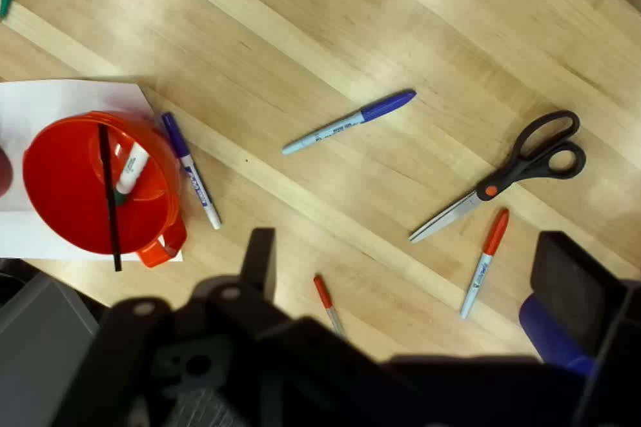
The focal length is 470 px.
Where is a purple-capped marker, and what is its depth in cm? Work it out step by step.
Position in the image: (190, 169)
Edges: (163, 113), (220, 226)
Span in pixels = sqrt((220 - 163)^2 + (226 - 113)^2) = 127 px
Actual span ≈ 13.5 cm
Depth = focal length * actual span / span in pixels = 470 * 13.5 / 127 = 50.0 cm
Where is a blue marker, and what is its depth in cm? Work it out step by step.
Position in the image: (352, 120)
Edges: (282, 150), (415, 92)
Span in pixels = sqrt((415 - 282)^2 + (150 - 92)^2) = 145 px
Actual span ≈ 14.2 cm
Depth = focal length * actual span / span in pixels = 470 * 14.2 / 145 = 46.0 cm
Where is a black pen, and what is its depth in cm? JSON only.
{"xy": [109, 195], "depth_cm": 46.2}
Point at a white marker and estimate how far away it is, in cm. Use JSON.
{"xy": [132, 168], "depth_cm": 44.5}
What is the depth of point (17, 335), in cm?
129.3
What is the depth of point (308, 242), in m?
0.530
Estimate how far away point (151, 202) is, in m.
0.507
